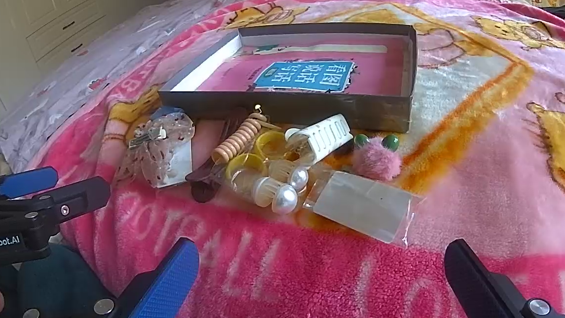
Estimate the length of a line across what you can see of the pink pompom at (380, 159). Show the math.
Real size ≈ 3.9 cm
Endpoints: (352, 159), (400, 159)
Size in pixels = 400 - 352 = 48 px
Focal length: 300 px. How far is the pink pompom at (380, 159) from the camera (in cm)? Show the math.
Depth = focal length · real size / size in pixels = 300 · 3.9 / 48 = 24.4 cm
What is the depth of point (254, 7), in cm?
72.0
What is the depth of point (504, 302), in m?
0.067
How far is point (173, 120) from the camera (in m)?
0.293
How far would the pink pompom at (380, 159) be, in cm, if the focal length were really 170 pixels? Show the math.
Depth = focal length · real size / size in pixels = 170 · 3.9 / 48 = 13.8 cm
